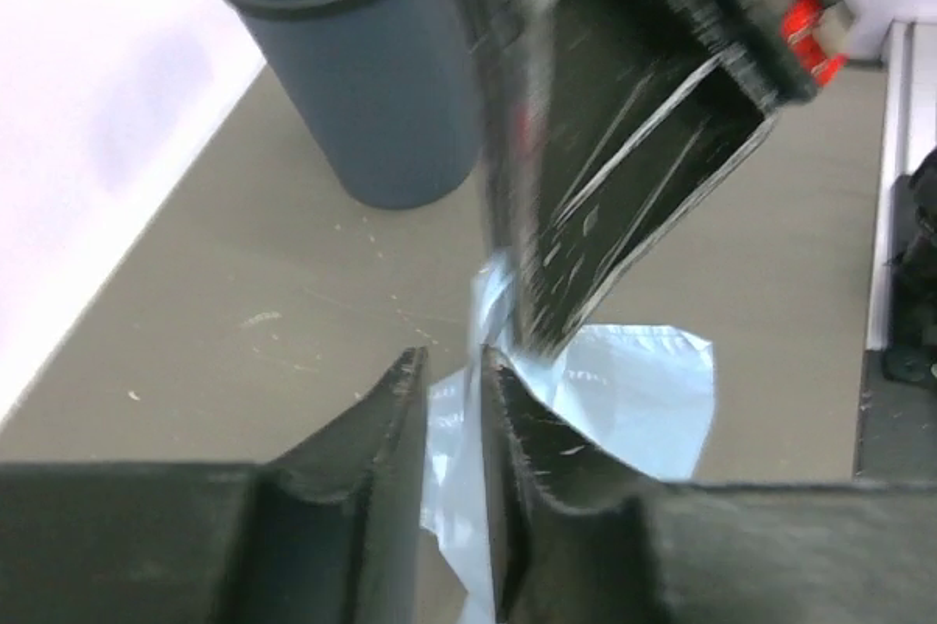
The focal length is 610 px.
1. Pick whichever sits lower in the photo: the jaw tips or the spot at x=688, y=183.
The jaw tips are lower in the photo.
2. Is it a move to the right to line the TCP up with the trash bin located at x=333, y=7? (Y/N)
N
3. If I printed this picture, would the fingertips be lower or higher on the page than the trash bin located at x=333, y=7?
In the picture, the fingertips appear lower than the trash bin located at x=333, y=7.
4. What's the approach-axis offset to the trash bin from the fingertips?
326 millimetres more.
